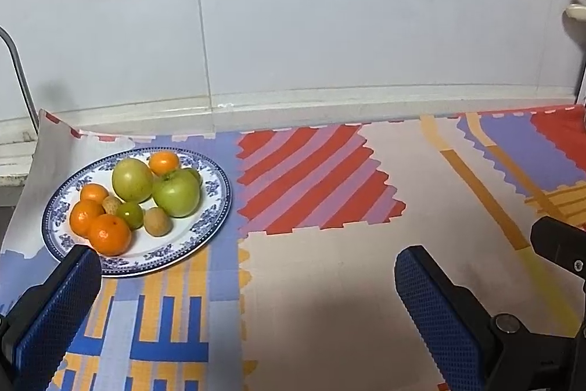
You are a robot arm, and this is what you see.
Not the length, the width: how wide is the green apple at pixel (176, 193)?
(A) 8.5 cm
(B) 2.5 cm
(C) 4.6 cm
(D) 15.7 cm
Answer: (C) 4.6 cm
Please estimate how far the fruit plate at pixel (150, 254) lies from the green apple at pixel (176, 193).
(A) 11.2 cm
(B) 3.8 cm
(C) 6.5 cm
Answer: (C) 6.5 cm
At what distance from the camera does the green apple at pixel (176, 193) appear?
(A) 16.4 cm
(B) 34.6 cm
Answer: (B) 34.6 cm
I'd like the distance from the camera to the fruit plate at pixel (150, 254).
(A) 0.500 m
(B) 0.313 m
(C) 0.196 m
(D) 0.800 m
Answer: (B) 0.313 m
